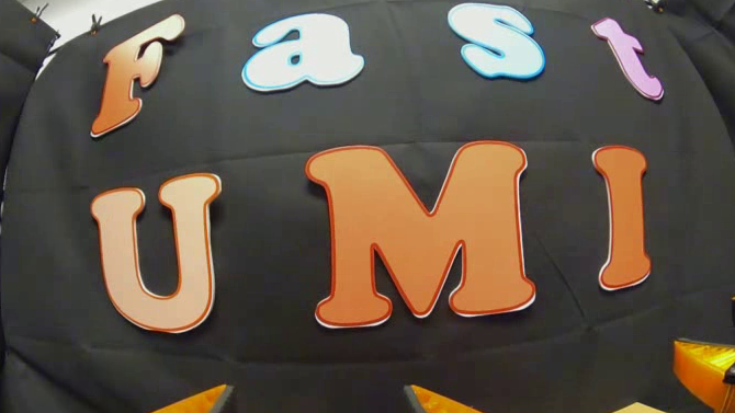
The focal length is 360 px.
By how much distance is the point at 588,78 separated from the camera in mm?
608

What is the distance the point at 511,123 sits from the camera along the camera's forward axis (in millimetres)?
586

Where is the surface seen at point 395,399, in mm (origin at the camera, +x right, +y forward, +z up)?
(63, 542, -389)

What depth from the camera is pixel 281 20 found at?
66.4 cm

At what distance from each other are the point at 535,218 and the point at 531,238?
1.54 inches

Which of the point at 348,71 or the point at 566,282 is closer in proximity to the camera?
the point at 566,282

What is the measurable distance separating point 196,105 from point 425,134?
444 millimetres

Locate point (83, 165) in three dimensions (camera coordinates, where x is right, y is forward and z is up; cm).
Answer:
(-63.0, 60.0, 12.7)

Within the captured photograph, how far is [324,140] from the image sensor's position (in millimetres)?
599

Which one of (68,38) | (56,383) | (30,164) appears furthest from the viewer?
(68,38)

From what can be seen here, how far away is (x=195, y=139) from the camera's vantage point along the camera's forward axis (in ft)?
1.971

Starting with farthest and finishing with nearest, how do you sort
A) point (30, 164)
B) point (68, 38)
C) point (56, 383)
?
point (68, 38) → point (30, 164) → point (56, 383)

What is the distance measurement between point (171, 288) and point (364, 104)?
1.716 ft

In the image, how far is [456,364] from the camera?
0.548 meters

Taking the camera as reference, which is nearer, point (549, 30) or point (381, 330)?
point (381, 330)

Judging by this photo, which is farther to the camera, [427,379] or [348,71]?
[348,71]

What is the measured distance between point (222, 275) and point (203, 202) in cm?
15.1

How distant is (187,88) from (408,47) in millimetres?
461

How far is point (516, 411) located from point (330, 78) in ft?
2.743

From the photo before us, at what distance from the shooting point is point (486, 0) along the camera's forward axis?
66.2 cm

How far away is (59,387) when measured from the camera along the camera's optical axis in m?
0.481

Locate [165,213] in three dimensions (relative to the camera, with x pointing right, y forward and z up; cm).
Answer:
(-37.4, 57.5, -0.7)

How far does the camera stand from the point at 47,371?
1.546 feet
